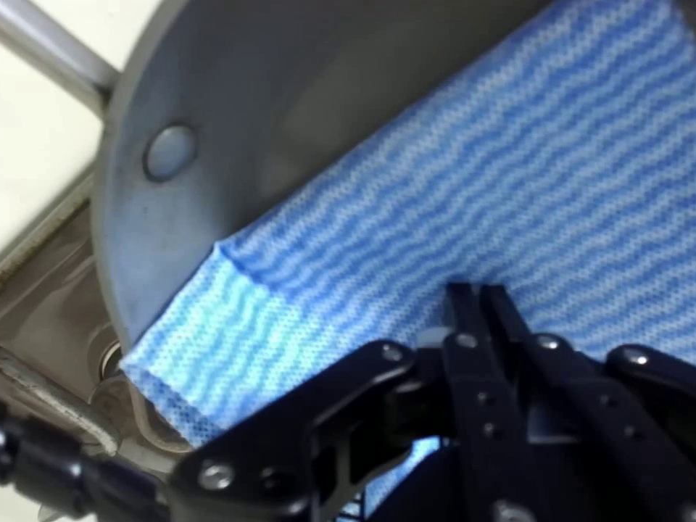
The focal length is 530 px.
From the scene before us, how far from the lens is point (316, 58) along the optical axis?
0.479 feet

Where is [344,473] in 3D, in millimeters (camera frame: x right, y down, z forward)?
(-1, 42, 106)

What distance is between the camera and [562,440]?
0.10 meters

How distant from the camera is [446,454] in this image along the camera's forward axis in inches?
3.61

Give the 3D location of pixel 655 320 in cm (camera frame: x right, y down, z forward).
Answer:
(9.4, 1.8, 15.7)

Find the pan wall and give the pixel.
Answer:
(135, 239)

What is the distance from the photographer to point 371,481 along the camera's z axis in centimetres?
11.3

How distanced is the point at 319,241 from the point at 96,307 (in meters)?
0.15

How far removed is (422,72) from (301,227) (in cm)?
5.8

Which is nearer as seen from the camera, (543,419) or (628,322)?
(543,419)

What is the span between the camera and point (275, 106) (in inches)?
6.00

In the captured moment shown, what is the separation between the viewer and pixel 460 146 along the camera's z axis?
0.494ft

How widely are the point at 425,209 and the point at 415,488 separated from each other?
9.1 centimetres

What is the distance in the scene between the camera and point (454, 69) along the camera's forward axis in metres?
0.15

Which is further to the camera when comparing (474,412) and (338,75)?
(338,75)

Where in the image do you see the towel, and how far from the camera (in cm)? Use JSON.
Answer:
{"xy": [599, 188], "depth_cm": 15.0}

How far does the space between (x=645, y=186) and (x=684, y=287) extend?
0.03 m

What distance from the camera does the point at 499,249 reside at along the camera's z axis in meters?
0.16

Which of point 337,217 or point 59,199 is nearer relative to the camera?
point 337,217
